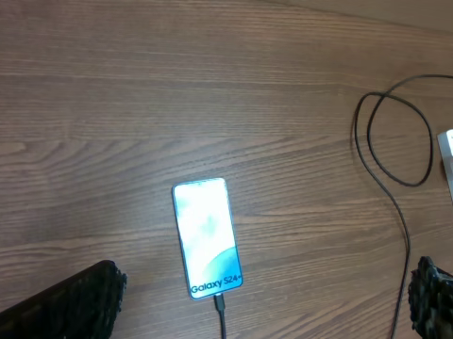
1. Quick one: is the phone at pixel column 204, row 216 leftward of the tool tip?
yes
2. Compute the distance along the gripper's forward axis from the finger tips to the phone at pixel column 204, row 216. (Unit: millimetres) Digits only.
288
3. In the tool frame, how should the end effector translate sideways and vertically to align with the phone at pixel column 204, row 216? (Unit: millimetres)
93 left and 176 down
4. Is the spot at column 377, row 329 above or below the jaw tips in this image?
below
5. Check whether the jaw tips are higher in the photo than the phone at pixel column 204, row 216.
no
